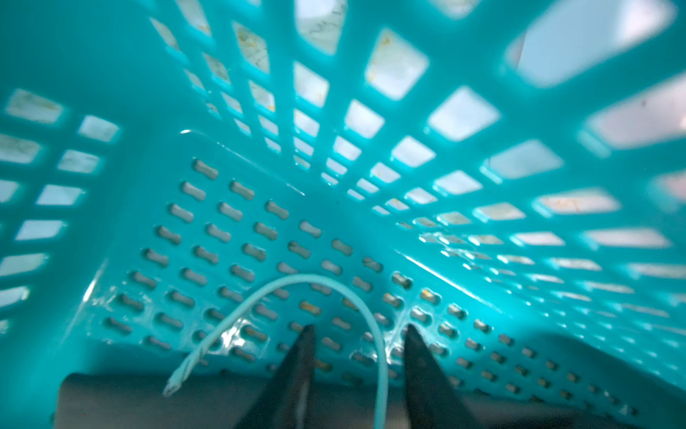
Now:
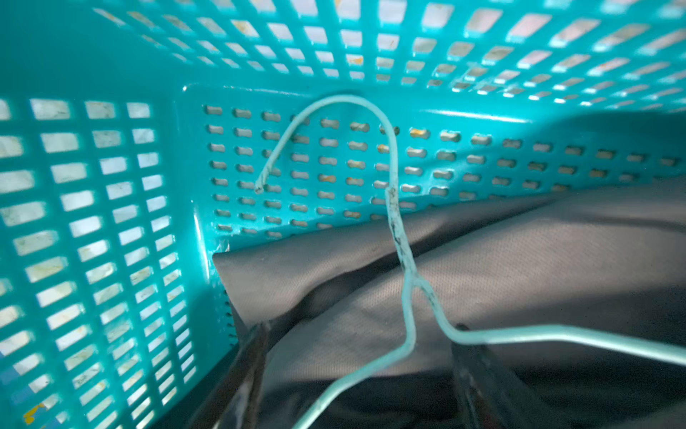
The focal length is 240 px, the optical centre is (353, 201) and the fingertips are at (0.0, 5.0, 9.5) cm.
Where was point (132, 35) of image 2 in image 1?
[170, 62]
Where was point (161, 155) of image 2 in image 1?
[87, 196]
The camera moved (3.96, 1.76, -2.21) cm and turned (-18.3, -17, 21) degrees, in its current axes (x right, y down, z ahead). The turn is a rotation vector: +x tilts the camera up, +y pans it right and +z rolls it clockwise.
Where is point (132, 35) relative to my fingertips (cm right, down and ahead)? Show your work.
Same point in image 1: (170, 62)
Lens distortion: small
Without the rotation = (170, 62) rotated by (18.3, 17, -21) degrees = (192, 51)
Parallax in x = 192 - 132 = 60 px
Pixels from centre = 192 - 353 = -161 px
Depth = (focal length * move right - pixels from centre * move ahead) / parallax = (240 * 3.96 - (-161) * (-2.21)) / 60 = (950.4 - 355.81) / 60 = 594.59 / 60 = 9.9 cm
Right of the camera ≈ -9.2 cm
Down from the camera ≈ -6.4 cm
Offset = (right, down, depth) - fingertips = (-9.2, -6.4, 9.9) - (0.0, 5.0, 9.5) = (-9.2, -11.4, 0.4) cm
Between the fingers? no
